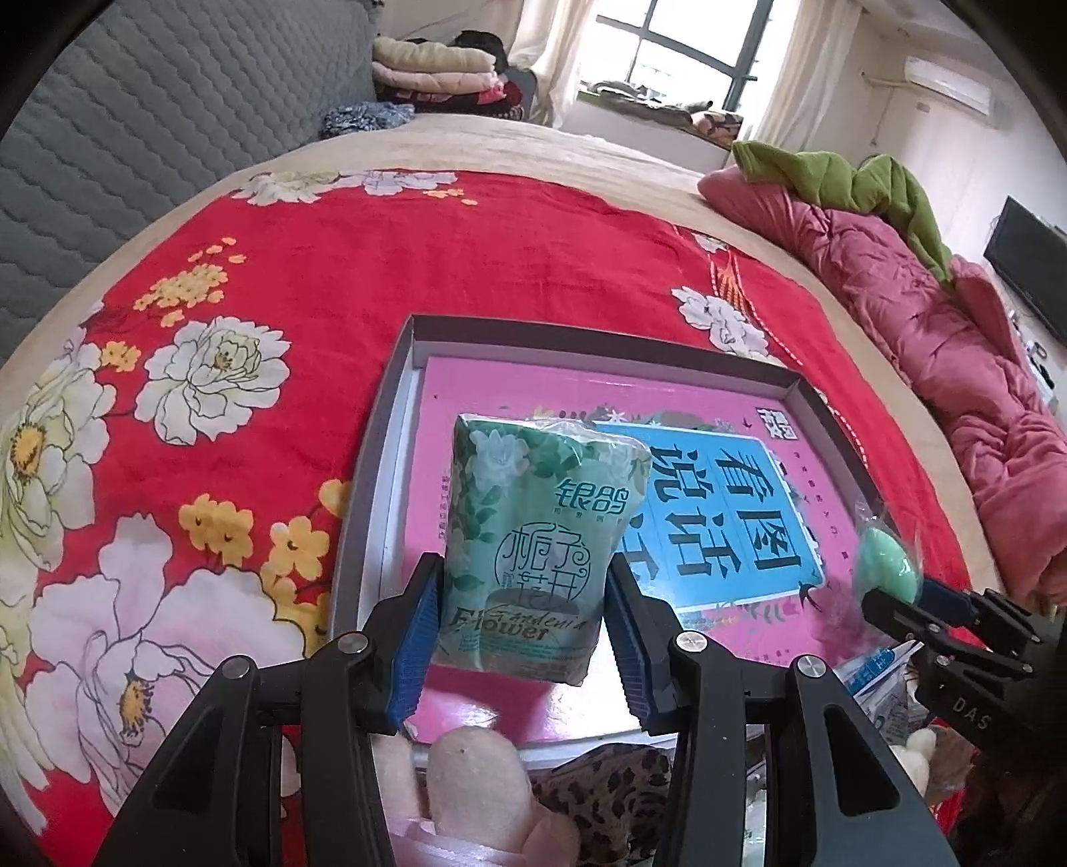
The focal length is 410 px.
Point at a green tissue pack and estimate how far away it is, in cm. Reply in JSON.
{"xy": [537, 540], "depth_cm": 10.2}
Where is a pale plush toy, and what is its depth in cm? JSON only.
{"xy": [477, 773], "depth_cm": 7.0}
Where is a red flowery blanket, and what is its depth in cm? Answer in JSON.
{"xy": [373, 253], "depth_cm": 29.9}
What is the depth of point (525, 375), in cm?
24.9
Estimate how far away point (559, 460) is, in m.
0.10
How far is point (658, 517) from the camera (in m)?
0.20
